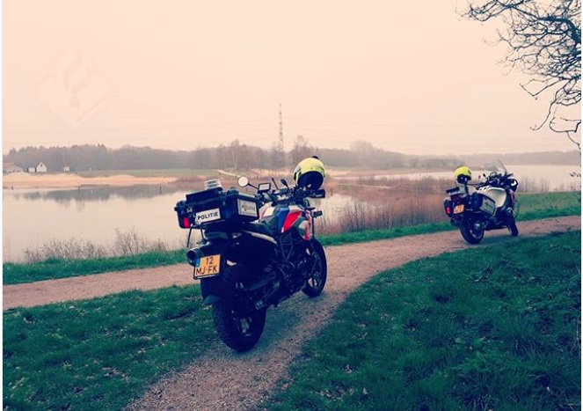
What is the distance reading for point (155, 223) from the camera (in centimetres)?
1759

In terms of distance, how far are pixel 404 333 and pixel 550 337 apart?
122 centimetres

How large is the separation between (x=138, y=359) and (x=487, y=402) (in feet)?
9.82

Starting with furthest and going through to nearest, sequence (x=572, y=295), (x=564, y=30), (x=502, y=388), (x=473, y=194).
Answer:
(x=473, y=194)
(x=564, y=30)
(x=572, y=295)
(x=502, y=388)

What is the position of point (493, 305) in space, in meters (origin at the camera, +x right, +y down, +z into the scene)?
(2.13, 1.06, 4.55)

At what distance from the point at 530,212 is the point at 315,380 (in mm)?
13225

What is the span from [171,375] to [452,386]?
2294 millimetres

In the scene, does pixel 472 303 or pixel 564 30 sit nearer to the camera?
pixel 472 303

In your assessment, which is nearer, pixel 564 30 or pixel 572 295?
pixel 572 295

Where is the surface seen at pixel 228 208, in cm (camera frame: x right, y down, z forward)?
(-58, 2, 395)

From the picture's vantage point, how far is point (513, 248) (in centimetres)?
753

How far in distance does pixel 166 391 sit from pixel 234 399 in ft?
1.94

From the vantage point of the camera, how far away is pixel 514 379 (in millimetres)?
3115

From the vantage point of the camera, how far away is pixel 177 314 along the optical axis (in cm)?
520

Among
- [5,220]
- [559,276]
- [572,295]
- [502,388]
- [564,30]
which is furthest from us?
[5,220]

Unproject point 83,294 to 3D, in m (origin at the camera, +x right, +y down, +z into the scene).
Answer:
(-3.23, 1.38, 6.68)

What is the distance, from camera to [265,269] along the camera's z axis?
4484 millimetres

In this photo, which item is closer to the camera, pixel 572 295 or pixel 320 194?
pixel 572 295

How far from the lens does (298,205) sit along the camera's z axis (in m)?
5.56

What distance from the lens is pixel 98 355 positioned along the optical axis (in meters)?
4.14

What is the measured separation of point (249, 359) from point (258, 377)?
14.2 inches

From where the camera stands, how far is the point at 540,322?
13.0ft

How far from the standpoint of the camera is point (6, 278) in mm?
8156
